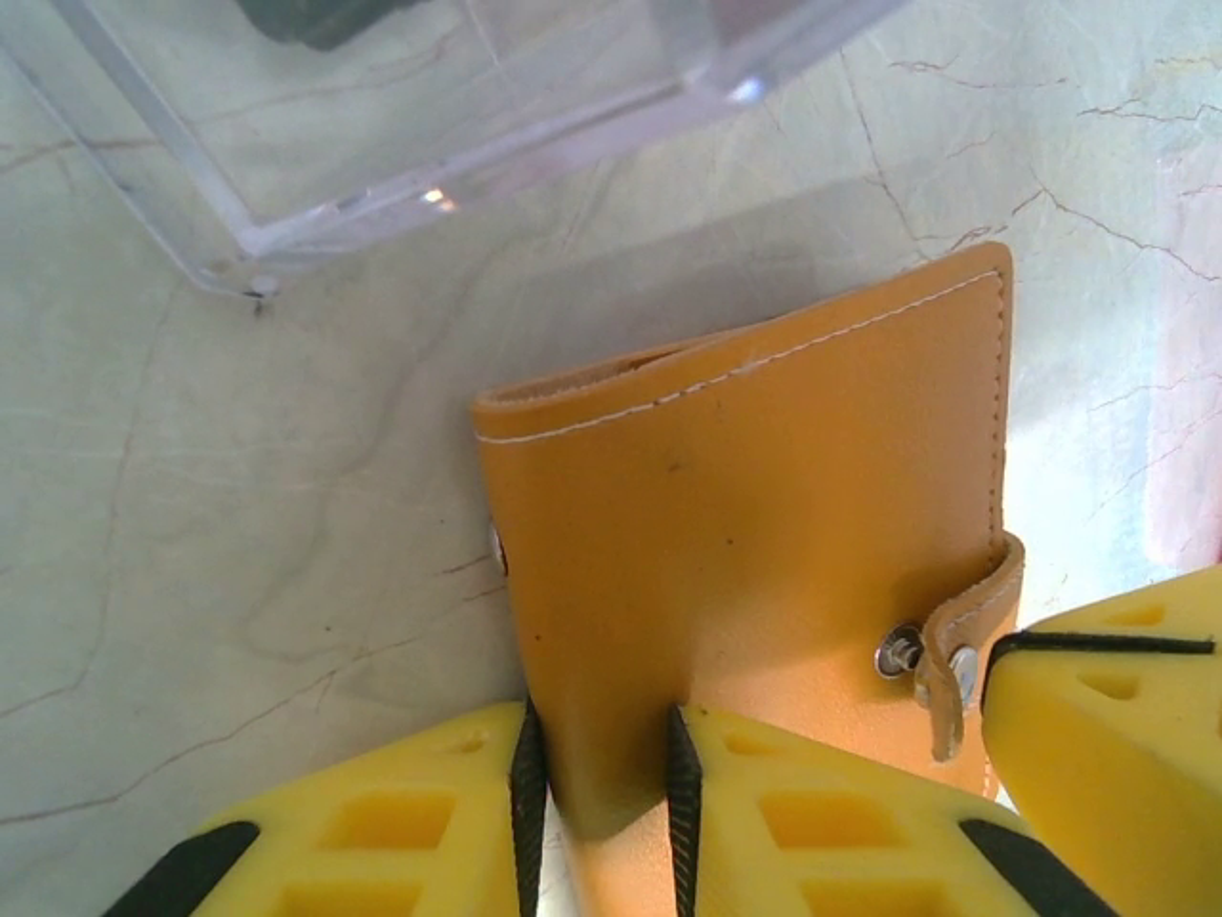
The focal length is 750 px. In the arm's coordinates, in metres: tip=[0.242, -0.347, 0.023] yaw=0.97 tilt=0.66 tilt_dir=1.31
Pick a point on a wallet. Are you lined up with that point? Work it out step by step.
Wallet: pixel (728, 507)
Where the gripper would land if lowered straight down: (606, 744)
Error right in the picture ~ 0.010 m
Error up in the picture ~ 0.031 m
Picture right, in the arm's axes = (cos(yaw), sin(yaw)) = (cos(0.97), sin(0.97)) = (0.565, 0.825)
Picture up, in the arm's axes = (-sin(yaw), cos(yaw)) = (-0.825, 0.565)
Move = error right * picture right + error up * picture up = 0.010 * (0.565, 0.825) + 0.031 * (-0.825, 0.565) = (-0.020, 0.026) m
Goal = tip + move = (0.242, -0.347) + (-0.020, 0.026) = (0.222, -0.321) m
Distance to move = sqrt((-0.020)**2 + 0.026**2) = 0.033 m
Lined up (within 0.02 m)? 0.033 >= 0.02, so no
